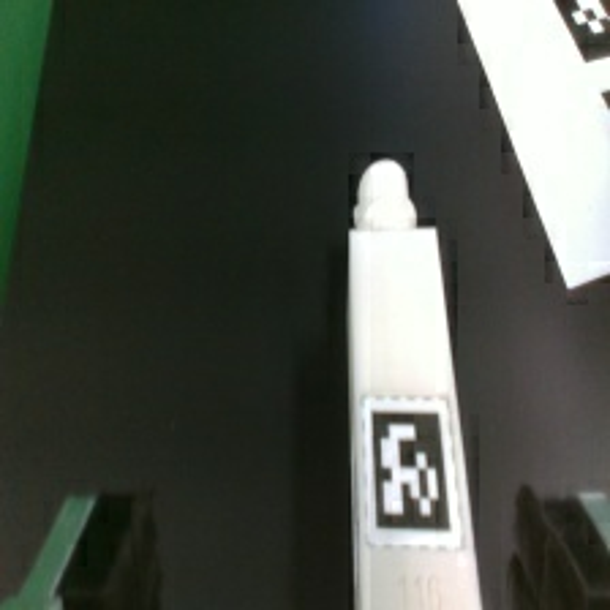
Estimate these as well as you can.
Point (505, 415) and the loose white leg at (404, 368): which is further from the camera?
Looks like point (505, 415).

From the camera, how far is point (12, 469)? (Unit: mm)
160 mm.

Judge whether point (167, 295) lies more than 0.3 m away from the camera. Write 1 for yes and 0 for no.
0

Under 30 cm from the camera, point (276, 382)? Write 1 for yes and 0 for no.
1

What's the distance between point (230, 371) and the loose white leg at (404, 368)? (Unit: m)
That's roughly 0.071 m.

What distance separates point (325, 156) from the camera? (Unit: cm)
20.9 cm or so.

